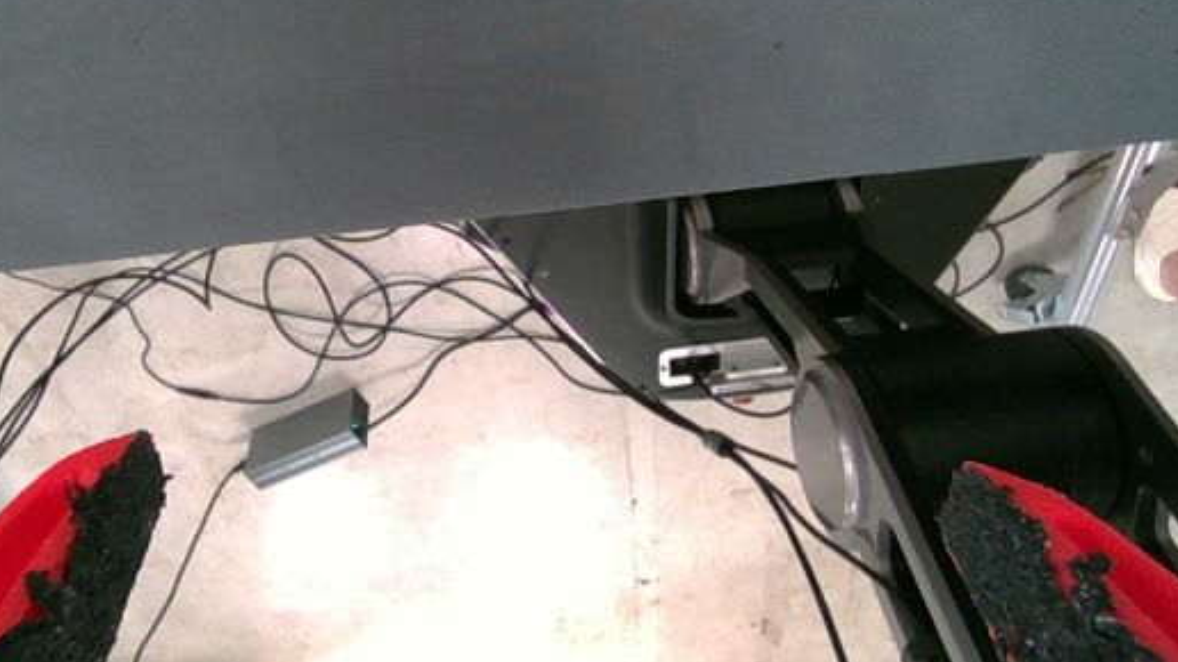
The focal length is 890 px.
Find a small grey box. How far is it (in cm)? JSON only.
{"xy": [318, 432], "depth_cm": 139.0}
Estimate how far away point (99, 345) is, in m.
1.36
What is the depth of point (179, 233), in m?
0.24
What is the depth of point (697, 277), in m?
0.89
